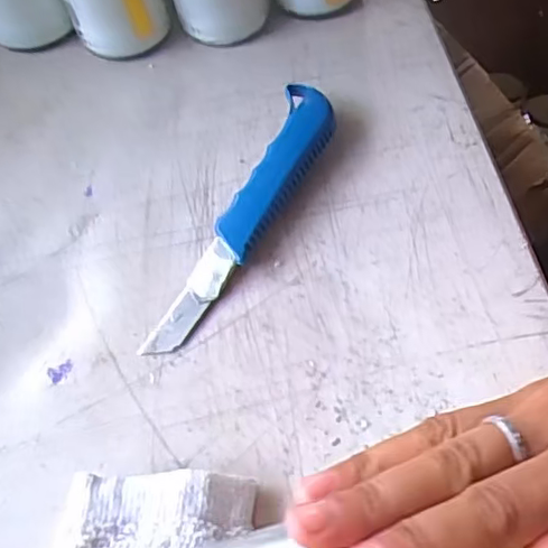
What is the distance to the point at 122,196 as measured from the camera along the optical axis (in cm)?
40.3

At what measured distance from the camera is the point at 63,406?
13.13 inches

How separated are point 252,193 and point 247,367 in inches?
3.71

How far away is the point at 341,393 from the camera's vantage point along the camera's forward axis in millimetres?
311

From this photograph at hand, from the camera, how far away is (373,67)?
0.42 m

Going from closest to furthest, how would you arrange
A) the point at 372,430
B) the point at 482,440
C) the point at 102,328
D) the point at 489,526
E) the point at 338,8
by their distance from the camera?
1. the point at 489,526
2. the point at 482,440
3. the point at 372,430
4. the point at 102,328
5. the point at 338,8

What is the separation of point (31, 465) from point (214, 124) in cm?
21.9

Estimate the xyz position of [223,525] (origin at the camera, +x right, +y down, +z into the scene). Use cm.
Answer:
(-1.8, 9.6, 27.4)

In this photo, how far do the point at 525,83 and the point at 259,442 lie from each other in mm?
646

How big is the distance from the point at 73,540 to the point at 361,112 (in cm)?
27.4

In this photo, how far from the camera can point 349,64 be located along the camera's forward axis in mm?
432

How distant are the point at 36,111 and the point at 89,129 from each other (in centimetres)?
4.6

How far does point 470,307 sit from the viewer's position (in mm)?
320

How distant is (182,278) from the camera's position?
361mm

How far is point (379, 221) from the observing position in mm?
359

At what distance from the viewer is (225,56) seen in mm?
461

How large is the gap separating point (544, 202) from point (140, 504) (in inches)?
13.45

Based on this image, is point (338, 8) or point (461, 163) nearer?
point (461, 163)

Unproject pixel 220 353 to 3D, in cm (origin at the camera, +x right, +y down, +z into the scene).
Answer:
(-2.5, 3.7, 33.2)

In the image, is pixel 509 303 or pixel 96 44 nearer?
pixel 509 303

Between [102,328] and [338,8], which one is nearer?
[102,328]

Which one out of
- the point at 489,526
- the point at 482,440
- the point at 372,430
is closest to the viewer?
the point at 489,526

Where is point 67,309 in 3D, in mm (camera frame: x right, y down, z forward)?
(-105, 17, 365)
